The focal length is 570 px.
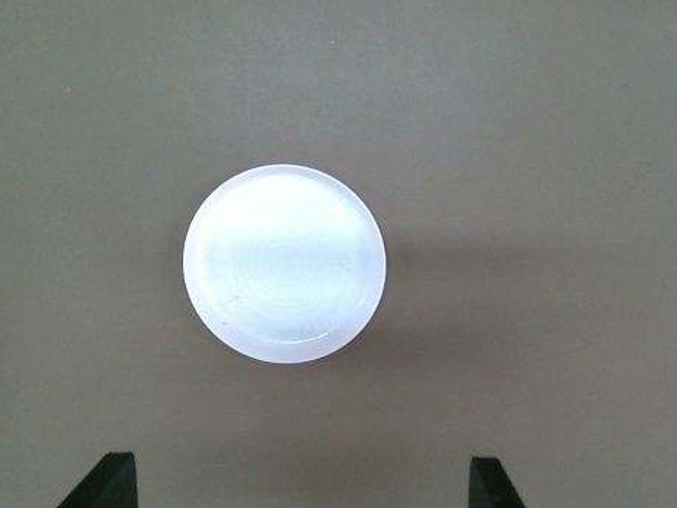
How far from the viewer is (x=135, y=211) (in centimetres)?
52.7

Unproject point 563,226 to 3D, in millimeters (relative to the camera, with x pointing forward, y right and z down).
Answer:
(520, 208, -26)

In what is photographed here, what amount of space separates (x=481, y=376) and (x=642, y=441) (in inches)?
6.94

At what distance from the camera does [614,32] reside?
0.491 meters

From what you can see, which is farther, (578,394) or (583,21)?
(578,394)

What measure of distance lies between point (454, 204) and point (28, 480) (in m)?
0.511

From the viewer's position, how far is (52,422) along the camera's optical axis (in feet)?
1.853

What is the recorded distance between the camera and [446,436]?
557 mm

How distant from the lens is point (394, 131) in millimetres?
510

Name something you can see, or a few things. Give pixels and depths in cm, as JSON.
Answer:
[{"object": "white plate", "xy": [286, 262], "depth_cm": 53.1}]

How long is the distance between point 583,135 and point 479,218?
118mm

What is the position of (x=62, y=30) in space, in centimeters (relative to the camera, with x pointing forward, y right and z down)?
(50.0, -24.2, -19.7)

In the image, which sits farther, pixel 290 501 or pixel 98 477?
pixel 290 501

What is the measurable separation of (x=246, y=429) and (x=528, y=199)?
0.350m

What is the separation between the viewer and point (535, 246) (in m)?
0.524

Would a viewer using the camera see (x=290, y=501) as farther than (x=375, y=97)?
Yes

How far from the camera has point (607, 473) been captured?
0.558 meters

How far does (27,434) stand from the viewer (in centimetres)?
56.7
